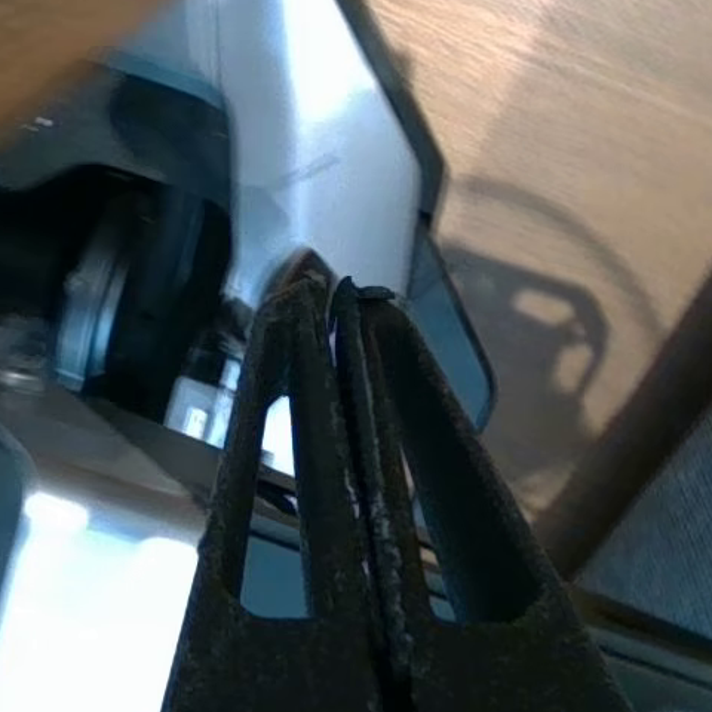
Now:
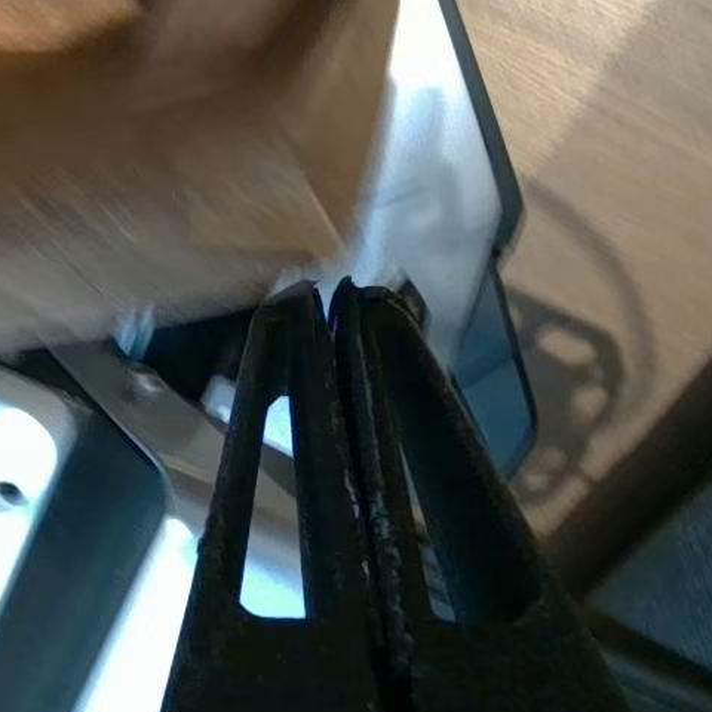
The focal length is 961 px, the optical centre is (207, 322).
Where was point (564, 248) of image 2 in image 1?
[525, 209]
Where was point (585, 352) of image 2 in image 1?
[564, 311]
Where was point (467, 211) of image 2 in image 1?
[387, 177]
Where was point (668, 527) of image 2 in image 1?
[662, 476]
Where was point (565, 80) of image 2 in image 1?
[503, 39]
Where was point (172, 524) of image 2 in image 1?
[25, 501]
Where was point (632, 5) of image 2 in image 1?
out of view
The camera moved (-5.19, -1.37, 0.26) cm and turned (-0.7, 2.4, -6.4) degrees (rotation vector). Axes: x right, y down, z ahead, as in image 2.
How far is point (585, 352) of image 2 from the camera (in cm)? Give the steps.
Match in image 1: (564, 311)
Lens distortion: small
Without the rotation = (564, 311) rotated by (0.7, -2.4, 6.4) degrees = (519, 337)
Shift in x = 519 - 585 = -66 px
Pixels from centre = 519 - 207 = 312 px
Depth = (focal length * move right - pixels from centre * move ahead) / shift = (961 * (-5.19) - 312 * 0.26) / (-66) = (-4987.59 - 81.12) / (-66) = -5068.71 / (-66) = 76.8 cm
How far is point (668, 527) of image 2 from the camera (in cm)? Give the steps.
Match in image 1: (662, 476)
Lens distortion: small
Without the rotation = (662, 476) rotated by (0.7, -2.4, 6.4) degrees = (594, 508)
Shift in x = 594 - 668 = -74 px
Pixels from centre = 594 - 207 = 387 px
Depth = (focal length * move right - pixels from centre * move ahead) / shift = (961 * (-5.19) - 387 * 0.26) / (-74) = (-4987.59 - 100.62) / (-74) = -5088.21 / (-74) = 68.8 cm
